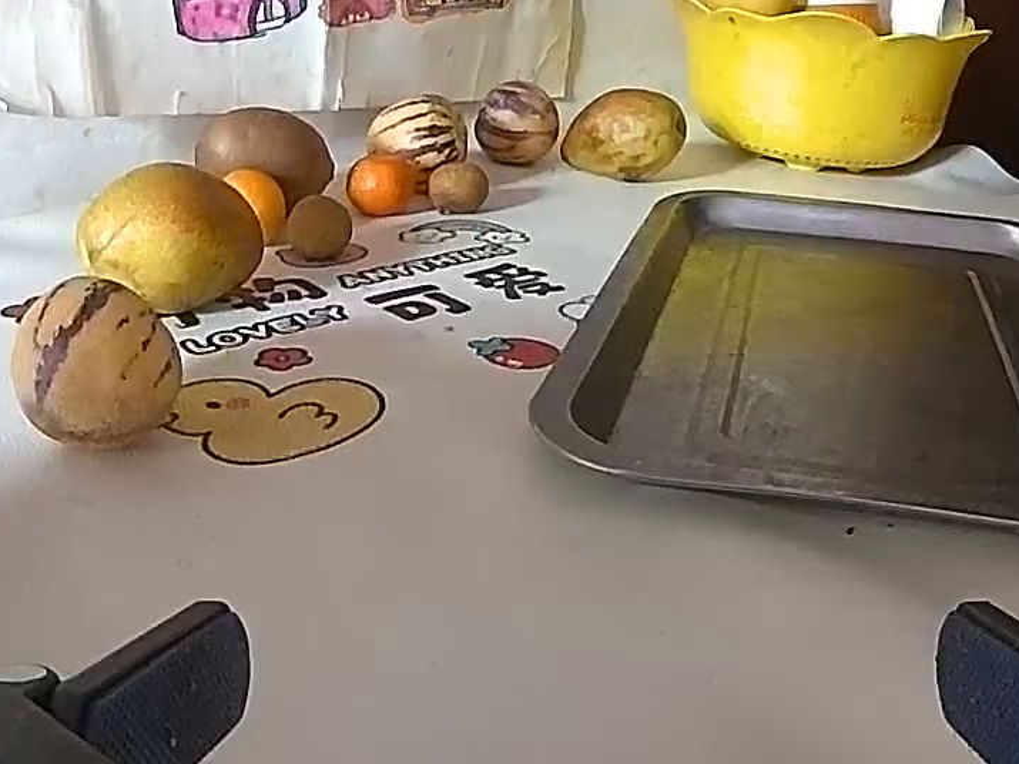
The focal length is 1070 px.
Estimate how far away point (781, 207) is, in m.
0.529
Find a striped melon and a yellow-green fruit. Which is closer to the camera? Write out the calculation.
Striped melon: at (418, 128), depth ≈ 52.4 cm
Yellow-green fruit: at (171, 231), depth ≈ 34.8 cm
Compare the depths: 34.8 < 52.4
Closer: yellow-green fruit
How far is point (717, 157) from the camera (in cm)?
66.3
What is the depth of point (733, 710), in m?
0.205
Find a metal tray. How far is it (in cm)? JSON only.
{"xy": [781, 347], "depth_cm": 38.6}
